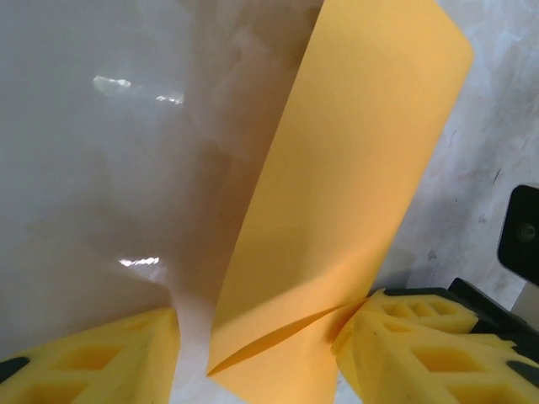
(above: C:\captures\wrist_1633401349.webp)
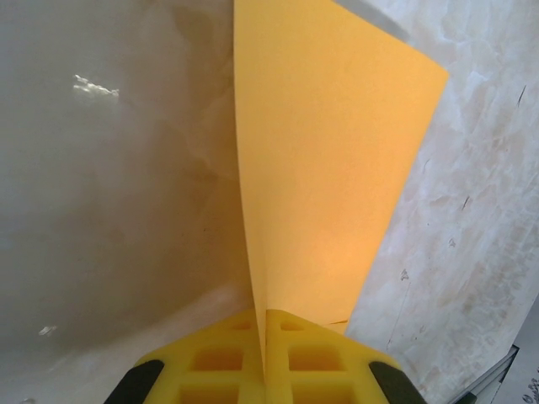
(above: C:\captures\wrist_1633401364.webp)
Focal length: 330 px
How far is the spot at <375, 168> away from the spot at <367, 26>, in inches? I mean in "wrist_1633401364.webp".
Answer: around 2.1 in
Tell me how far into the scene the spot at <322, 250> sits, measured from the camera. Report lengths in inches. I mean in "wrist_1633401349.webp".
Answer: around 4.5 in
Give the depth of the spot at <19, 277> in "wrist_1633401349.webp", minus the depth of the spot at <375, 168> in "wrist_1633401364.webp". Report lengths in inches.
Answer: -2.4 in
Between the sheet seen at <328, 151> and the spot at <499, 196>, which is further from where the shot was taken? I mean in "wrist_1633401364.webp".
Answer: the spot at <499, 196>
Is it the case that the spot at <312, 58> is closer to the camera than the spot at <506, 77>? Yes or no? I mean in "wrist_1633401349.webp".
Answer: yes
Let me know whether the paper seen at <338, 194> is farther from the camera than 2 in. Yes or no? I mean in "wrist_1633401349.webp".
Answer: yes
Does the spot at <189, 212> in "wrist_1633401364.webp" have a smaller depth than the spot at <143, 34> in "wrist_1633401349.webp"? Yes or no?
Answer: no
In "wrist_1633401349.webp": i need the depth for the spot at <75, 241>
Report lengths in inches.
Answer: around 2.9 in
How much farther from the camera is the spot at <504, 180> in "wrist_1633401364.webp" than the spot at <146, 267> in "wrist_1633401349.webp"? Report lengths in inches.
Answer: 5.9 in
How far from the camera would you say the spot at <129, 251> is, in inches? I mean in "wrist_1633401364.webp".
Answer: around 3.4 in
